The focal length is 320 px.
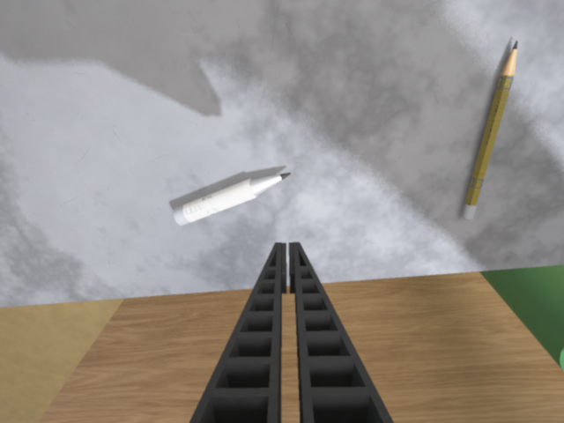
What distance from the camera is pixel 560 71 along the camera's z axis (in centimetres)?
19.9

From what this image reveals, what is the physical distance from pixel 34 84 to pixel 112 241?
4.91 inches

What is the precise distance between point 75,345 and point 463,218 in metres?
1.729

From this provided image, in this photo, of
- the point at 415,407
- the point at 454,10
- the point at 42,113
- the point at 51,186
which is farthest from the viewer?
the point at 415,407

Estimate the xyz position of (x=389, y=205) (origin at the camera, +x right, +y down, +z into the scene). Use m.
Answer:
(0.082, -0.004, 0.244)

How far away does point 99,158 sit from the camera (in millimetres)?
236

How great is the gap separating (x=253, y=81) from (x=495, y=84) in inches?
6.11

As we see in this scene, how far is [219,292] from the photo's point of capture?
0.651m

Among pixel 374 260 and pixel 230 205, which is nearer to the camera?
pixel 230 205

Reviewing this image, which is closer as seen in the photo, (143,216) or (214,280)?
(143,216)

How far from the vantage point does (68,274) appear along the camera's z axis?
285 millimetres

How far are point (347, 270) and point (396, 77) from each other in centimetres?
15.2

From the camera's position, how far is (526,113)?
0.691ft

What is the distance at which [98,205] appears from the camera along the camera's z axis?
0.253 metres

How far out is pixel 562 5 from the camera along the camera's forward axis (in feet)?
0.605

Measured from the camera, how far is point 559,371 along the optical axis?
16.42 inches

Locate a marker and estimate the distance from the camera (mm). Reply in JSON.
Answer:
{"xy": [225, 198], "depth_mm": 231}

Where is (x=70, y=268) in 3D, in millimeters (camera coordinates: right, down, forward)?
(-187, 50, 282)

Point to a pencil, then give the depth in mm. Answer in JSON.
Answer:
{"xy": [490, 135], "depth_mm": 210}
